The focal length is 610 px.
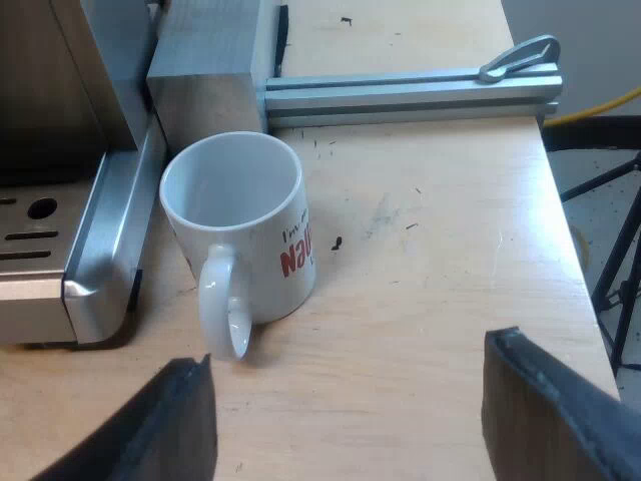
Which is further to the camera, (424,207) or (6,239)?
(424,207)

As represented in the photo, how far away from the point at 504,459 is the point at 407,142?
0.411 m

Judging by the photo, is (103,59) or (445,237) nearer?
(103,59)

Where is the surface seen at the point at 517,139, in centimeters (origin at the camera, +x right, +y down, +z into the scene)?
(15.0, -8.9, 49.3)

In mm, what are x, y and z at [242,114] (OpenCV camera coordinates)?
(-66, -104, 466)

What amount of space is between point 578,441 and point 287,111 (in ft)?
1.503

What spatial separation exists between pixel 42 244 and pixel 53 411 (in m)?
0.101

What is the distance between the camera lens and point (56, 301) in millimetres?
355

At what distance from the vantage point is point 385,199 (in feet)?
1.512

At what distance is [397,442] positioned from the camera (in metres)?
0.340

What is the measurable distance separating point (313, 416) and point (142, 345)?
122 mm

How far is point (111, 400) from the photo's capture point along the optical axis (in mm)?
369

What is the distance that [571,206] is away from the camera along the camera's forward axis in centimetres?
154.6

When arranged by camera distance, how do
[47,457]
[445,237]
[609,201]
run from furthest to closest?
[609,201] > [445,237] > [47,457]

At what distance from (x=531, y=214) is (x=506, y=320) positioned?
0.095 m

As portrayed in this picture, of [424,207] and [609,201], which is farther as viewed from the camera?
[609,201]

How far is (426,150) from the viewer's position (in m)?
0.492

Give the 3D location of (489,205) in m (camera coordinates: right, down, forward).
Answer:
(0.117, -0.033, 0.449)

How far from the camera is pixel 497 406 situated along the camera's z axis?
4.37 inches

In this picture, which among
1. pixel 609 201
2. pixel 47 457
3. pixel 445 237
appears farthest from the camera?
pixel 609 201

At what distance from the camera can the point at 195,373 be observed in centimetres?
11.3

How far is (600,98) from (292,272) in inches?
54.79

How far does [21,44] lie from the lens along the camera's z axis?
37.0cm
